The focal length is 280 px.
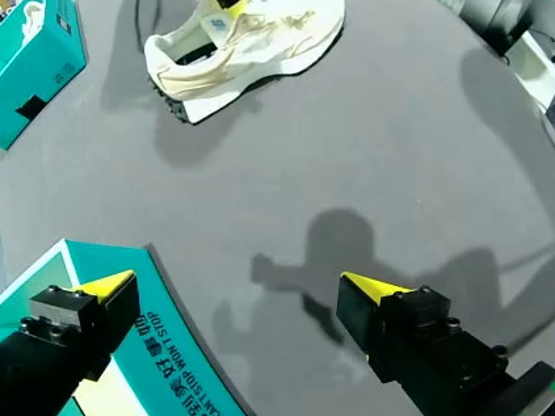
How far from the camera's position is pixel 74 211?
0.347 metres

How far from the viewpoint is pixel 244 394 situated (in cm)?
28.1

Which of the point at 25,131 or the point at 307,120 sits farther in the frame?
the point at 25,131

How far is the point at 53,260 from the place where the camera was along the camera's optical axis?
0.186 m

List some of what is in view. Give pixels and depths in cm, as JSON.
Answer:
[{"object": "shoe", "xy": [248, 26], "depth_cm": 25.0}]

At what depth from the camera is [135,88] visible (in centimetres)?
37.0

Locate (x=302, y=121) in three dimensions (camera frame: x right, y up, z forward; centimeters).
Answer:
(3.1, 10.5, 32.7)

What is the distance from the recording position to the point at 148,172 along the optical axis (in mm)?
341

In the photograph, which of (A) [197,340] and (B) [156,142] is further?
(B) [156,142]

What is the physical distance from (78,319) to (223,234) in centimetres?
25.8

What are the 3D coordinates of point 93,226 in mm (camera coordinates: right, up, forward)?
(-263, -33, 339)

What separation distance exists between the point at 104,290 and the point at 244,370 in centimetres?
26.2

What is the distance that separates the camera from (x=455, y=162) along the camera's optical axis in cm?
29.4

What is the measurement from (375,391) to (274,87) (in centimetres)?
40.4

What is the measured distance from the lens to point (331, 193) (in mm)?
309

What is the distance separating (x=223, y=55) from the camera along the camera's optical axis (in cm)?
26.4

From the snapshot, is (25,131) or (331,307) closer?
(331,307)

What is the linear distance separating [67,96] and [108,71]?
0.359 feet
